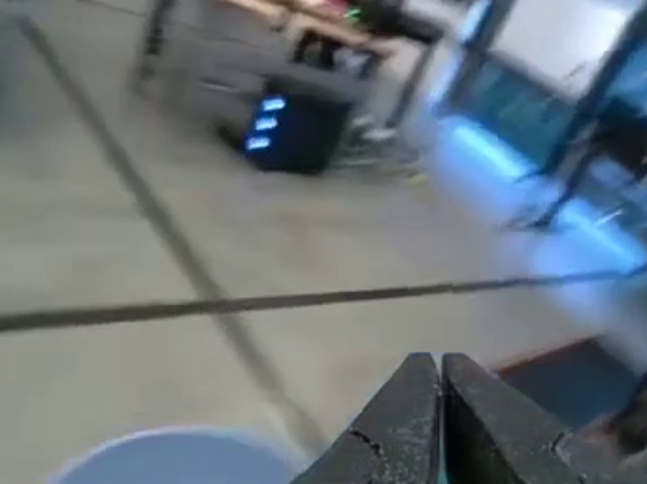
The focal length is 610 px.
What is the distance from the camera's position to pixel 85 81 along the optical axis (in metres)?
3.602

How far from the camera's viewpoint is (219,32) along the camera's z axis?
3422 millimetres

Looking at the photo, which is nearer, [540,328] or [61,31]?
[540,328]

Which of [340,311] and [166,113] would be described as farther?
[166,113]

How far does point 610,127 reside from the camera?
14.305 ft

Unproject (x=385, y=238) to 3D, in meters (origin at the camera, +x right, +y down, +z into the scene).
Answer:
(0.340, -0.019, 3.269)

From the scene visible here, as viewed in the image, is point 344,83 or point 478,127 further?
point 478,127

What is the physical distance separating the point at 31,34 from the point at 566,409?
12.190ft

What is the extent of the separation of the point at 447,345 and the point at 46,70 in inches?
105.17

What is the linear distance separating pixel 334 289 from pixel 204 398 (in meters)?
0.933

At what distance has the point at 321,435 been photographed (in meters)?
1.881

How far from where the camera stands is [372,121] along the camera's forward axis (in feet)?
13.726

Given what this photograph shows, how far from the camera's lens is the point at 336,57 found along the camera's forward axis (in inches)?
153.82

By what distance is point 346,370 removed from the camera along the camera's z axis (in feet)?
7.232

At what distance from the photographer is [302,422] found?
6.238 feet

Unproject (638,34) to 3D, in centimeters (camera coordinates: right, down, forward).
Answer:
(225.3, -148.7, 422.7)

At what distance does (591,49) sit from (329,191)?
242.2cm
